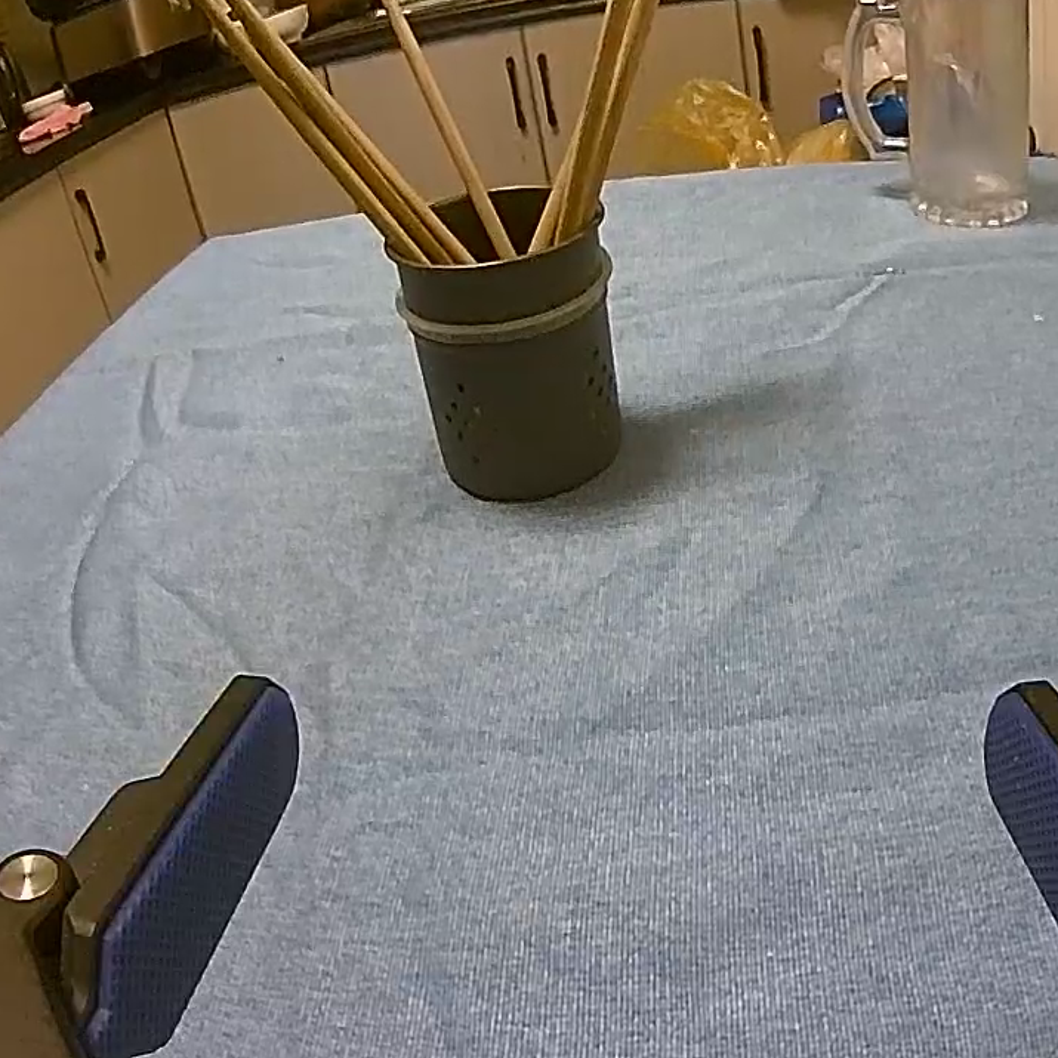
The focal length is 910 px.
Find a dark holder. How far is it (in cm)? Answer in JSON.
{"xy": [512, 341], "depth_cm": 31.0}
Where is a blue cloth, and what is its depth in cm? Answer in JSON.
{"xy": [644, 975], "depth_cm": 18.3}
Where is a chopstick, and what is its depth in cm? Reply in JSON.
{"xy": [611, 48], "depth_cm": 29.9}
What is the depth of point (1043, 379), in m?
0.375
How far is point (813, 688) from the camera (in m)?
0.253
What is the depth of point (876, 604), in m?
0.278
